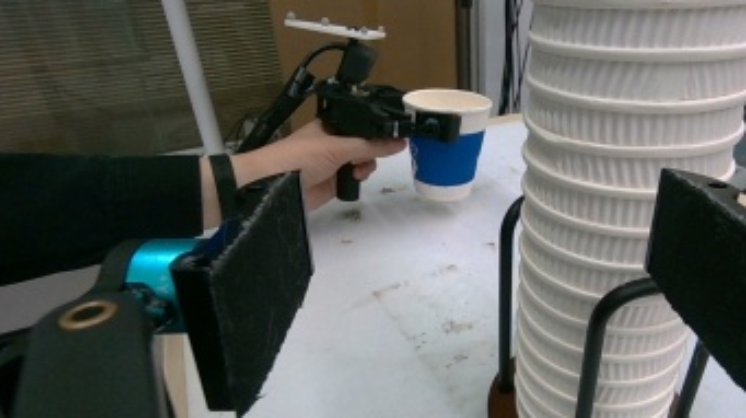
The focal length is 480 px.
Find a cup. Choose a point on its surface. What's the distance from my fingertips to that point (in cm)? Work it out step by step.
Where the fingertips would meet: pixel (479, 252), depth ~ 11.2 cm
Cup: pixel (443, 158), depth ~ 44.3 cm
Ahead = object depth - fingertip depth = 44.3 - 11.2 = 33.1 cm
Right of the fingertips ~ -0.7 cm
Down from the fingertips ~ -6.8 cm
Total distance = sqrt(ahead**2 + right**2 + down**2) = sqrt(33.1**2 + (-0.7)**2 + (-6.8)**2) = 33.8 cm
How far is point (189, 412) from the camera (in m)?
0.286
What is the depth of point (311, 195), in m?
0.446
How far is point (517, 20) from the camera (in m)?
1.474
